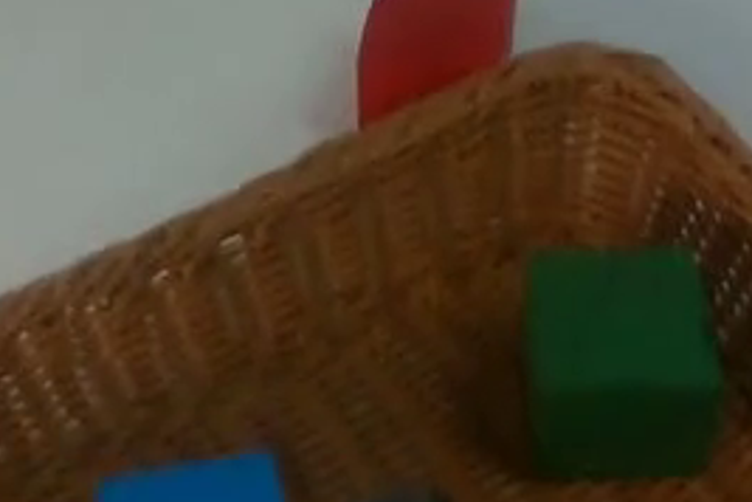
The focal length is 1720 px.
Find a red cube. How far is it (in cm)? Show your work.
Position in the image: (443, 21)
Edges: (361, 43), (511, 43)
Apparent size = 511 - 361 = 150 px
Actual size ≈ 5.0 cm
Depth = focal length · actual size / apparent size = 1720 · 5.0 / 150 = 57.3 cm
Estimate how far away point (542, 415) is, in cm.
48.9
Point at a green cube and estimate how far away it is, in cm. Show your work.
Position in the image: (623, 365)
Edges: (620, 252), (627, 478)
Apparent size = √((627 - 620)² + (478 - 252)²) = 226 px
Actual size ≈ 6.7 cm
Depth = focal length · actual size / apparent size = 1720 · 6.7 / 226 = 51.0 cm
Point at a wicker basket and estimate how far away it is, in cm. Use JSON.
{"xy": [325, 317], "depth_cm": 55.2}
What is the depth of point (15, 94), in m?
0.653
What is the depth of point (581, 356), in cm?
48.3
